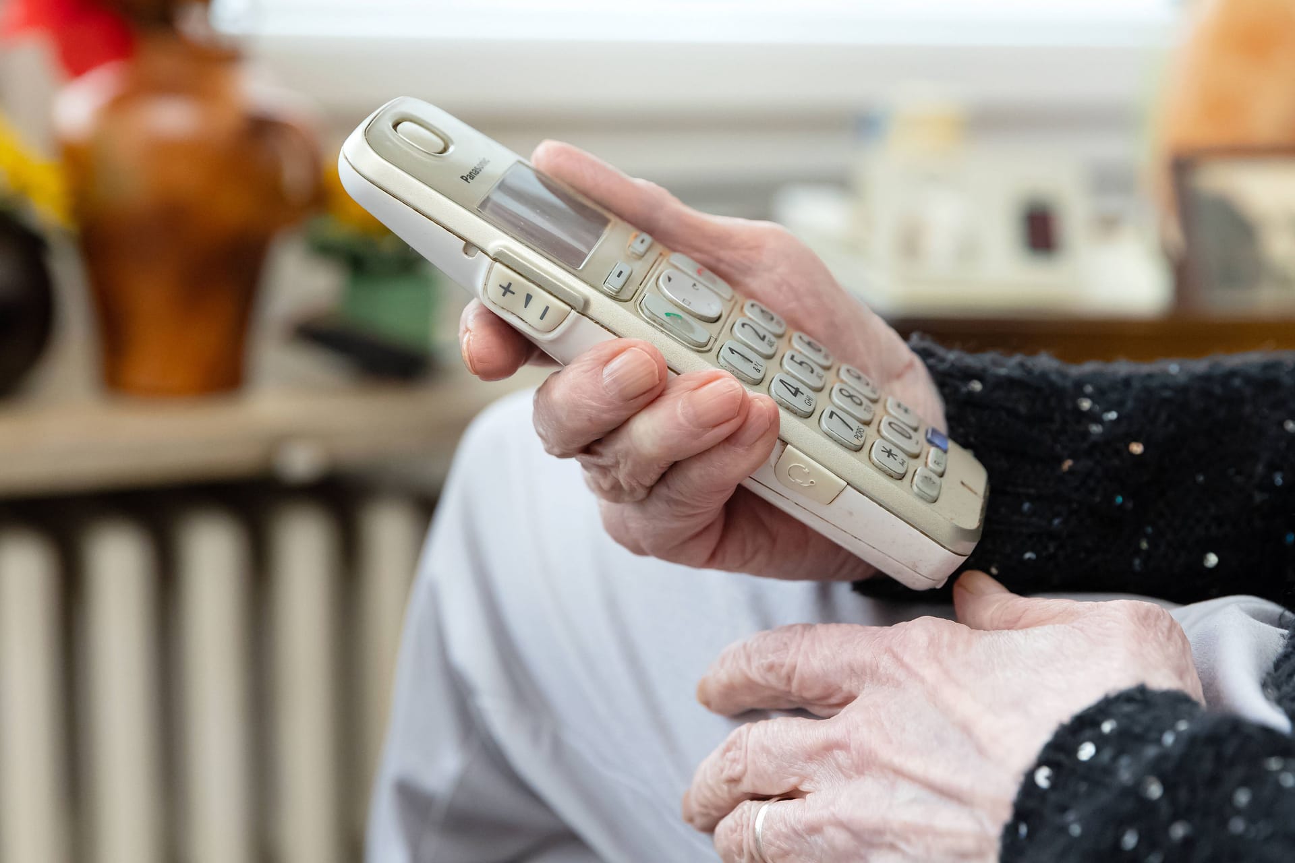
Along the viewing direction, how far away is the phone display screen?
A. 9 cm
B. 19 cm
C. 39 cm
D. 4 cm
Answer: C
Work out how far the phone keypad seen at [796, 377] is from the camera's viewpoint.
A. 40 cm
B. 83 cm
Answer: A
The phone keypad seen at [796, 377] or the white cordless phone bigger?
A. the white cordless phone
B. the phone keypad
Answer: A
